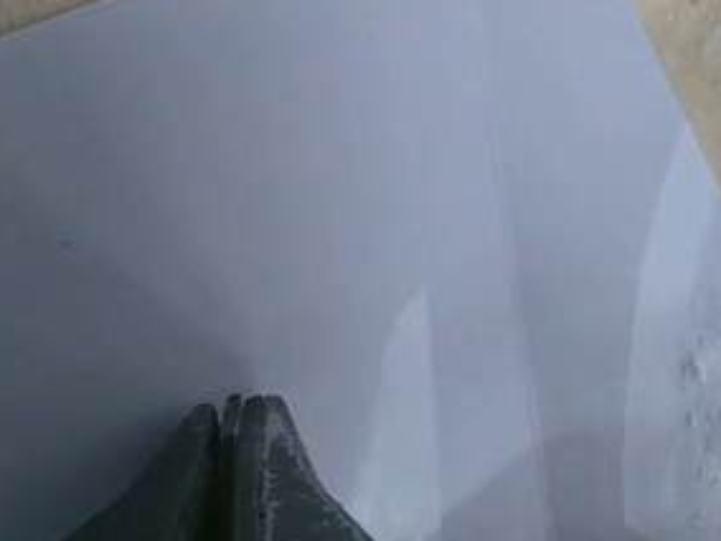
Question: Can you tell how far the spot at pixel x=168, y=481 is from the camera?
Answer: 0.115 m

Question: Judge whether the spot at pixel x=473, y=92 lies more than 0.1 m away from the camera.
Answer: yes

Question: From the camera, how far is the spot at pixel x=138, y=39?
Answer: 0.132 m

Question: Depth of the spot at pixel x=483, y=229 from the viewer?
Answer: 0.185 m

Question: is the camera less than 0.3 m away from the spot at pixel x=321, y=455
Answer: yes

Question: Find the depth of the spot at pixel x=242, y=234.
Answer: 0.150 m

